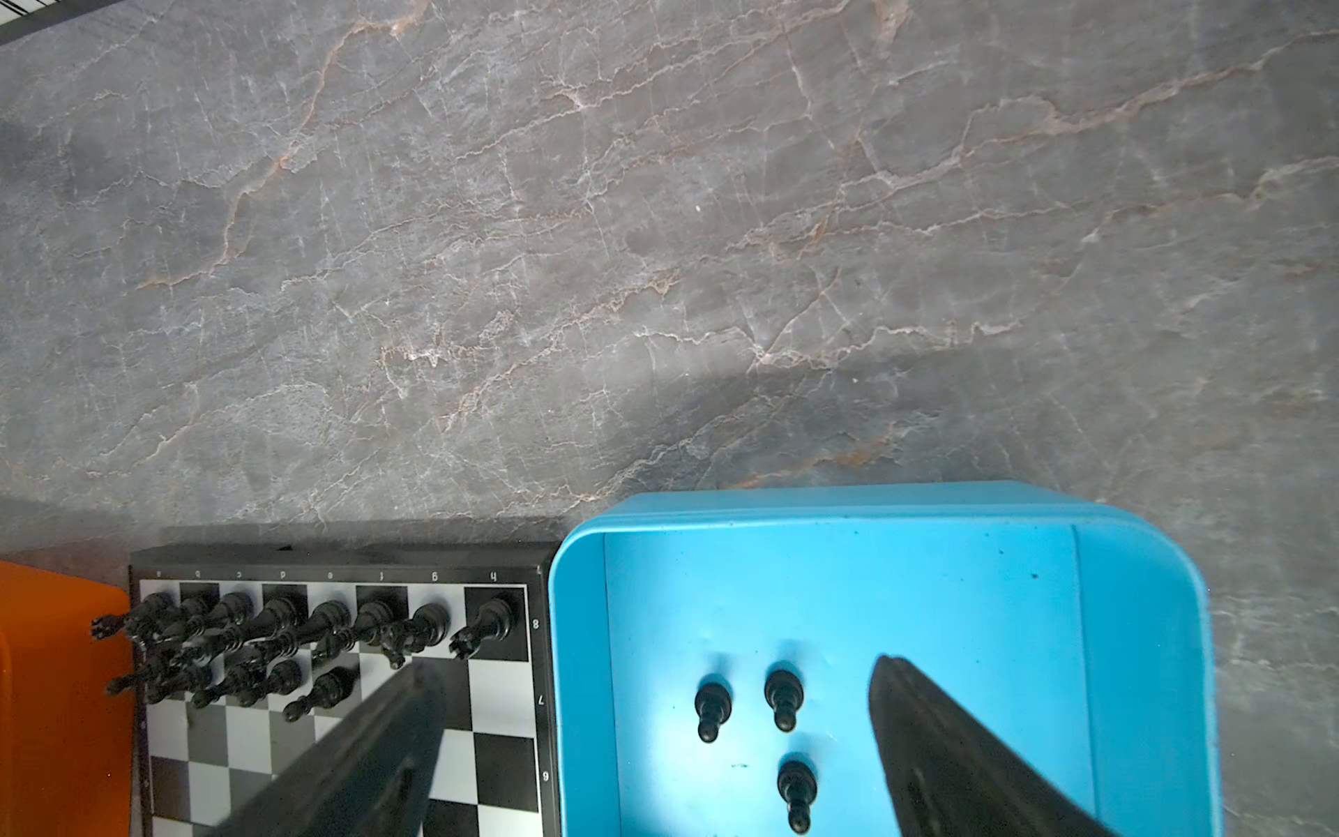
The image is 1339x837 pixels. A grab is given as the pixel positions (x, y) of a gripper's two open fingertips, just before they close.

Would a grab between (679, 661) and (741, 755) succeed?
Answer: Yes

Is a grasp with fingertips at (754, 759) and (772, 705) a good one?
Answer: No

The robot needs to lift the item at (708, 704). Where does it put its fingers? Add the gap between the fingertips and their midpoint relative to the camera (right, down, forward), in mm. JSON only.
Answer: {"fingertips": [[669, 672], [764, 732]], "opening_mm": 44, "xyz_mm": [27, 113, 198]}

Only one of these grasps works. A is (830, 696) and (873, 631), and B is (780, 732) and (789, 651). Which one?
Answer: B

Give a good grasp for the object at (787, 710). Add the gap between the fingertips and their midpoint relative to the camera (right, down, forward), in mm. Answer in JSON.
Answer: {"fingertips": [[752, 703], [818, 681]], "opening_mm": 28, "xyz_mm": [54, 106, 191]}

